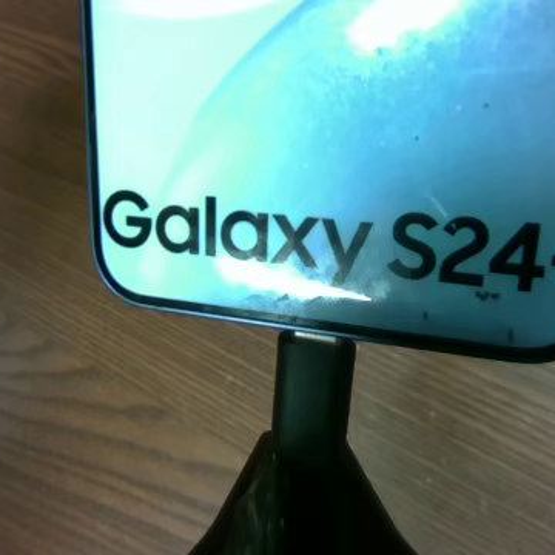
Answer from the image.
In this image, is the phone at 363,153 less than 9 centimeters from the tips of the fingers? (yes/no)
Yes
